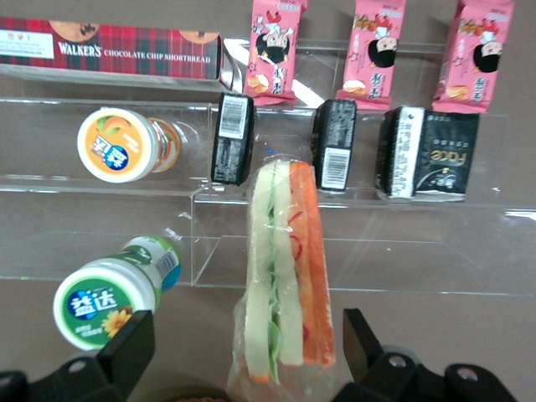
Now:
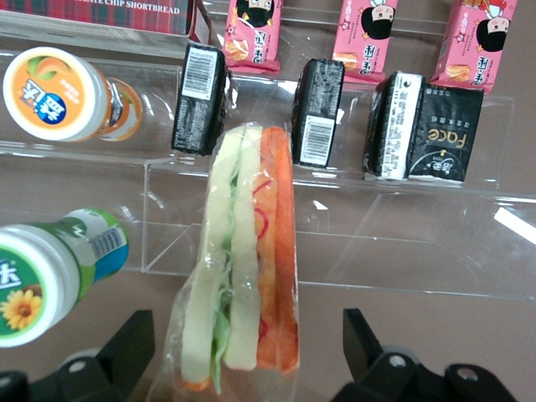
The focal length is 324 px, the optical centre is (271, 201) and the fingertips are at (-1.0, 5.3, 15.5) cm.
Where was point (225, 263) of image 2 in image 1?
[272, 282]
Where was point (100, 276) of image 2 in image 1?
[163, 293]
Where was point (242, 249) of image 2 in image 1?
[283, 270]
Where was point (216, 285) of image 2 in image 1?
[267, 300]
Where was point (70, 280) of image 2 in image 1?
[150, 300]
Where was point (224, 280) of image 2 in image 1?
[273, 296]
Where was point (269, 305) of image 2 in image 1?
[308, 314]
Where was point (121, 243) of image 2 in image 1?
[175, 264]
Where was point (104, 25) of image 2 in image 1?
[146, 75]
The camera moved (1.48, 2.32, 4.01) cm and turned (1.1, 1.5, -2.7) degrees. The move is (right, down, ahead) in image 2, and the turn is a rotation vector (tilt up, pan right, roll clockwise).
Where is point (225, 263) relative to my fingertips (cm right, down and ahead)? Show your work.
Same point in image 1: (272, 282)
Lens distortion: small
With the camera's turn undone = (272, 282) rotated by (-1.1, -1.5, 2.7) degrees = (260, 288)
Shift in x = 260 - 225 = 35 px
Pixels from centre = 260 - 271 = -11 px
Depth = (focal length * move right - pixels from centre * move ahead) / shift = (324 * 1.48 - (-11) * 4.01) / 35 = (479.52 - (-44.11)) / 35 = 523.63 / 35 = 15.0 cm
Right of the camera = (x - centre x) * depth / focal length = (225 - 271) * 15.0 / 324 = -2.1 cm
Down from the camera = (y - centre y) * depth / focal length = (263 - 201) * 15.0 / 324 = 2.9 cm
From the fingertips = (right, down, depth) - fingertips = (-2.1, 2.9, 15.0) - (-1.0, 5.3, 15.5) = (-1.1, -2.4, -0.5) cm
Would closing now pinch that exact spot? no
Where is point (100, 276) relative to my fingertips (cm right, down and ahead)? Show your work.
Same point in image 1: (163, 293)
Lens distortion: small
With the camera's turn undone = (163, 293) rotated by (-1.1, -1.5, 2.7) degrees = (148, 295)
Shift in x = 148 - 100 = 48 px
Pixels from centre = 148 - 271 = -123 px
Depth = (focal length * move right - pixels from centre * move ahead) / shift = (324 * 1.48 - (-123) * 4.01) / 48 = (479.52 - (-493.23)) / 48 = 972.75 / 48 = 20.3 cm
Right of the camera: about -10.9 cm
Down from the camera: about 4.8 cm
From the fingertips = (right, down, depth) - fingertips = (-10.9, 4.8, 20.3) - (-1.0, 5.3, 15.5) = (-9.9, -0.5, 4.8) cm
Would closing now pinch that exact spot? no
